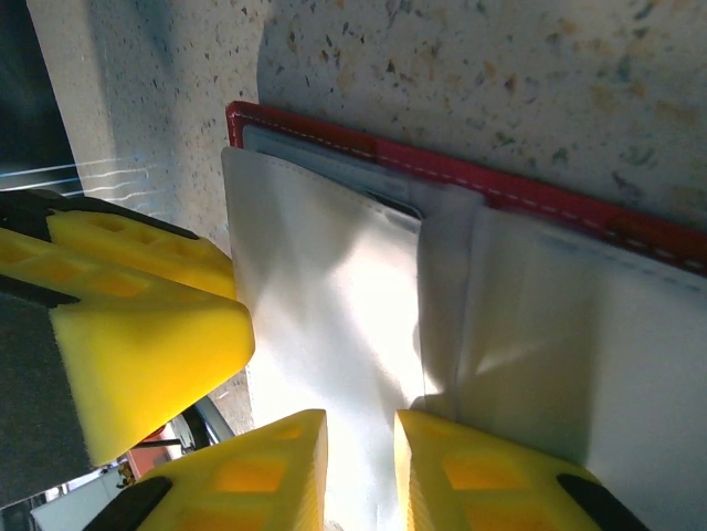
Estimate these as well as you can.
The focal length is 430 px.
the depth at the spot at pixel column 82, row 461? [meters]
Measured from the camera, the spot at pixel column 82, row 461 is 0.085 m away.

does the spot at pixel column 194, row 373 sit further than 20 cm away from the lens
No.

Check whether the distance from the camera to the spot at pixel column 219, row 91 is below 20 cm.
Yes.

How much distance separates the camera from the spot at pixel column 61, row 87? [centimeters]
The range from the camera to the spot at pixel column 61, row 87 is 40.9 cm.

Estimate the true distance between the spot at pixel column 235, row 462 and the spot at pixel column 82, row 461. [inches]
The vector from the spot at pixel column 235, row 462 to the spot at pixel column 82, row 461 has a length of 1.5 in.

